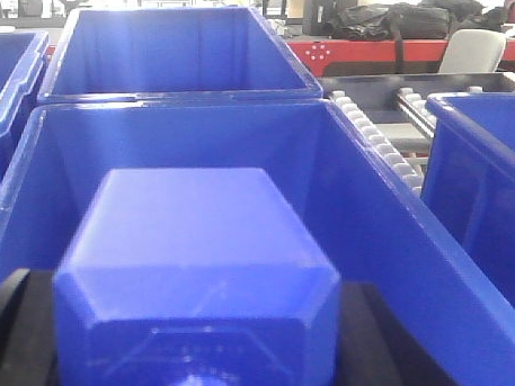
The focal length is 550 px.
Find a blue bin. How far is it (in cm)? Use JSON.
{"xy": [204, 54], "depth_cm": 108.4}
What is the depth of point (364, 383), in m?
0.08
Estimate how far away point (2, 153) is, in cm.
56.5
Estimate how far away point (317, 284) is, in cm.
7.9
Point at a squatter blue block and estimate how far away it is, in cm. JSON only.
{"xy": [196, 290], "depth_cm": 7.7}
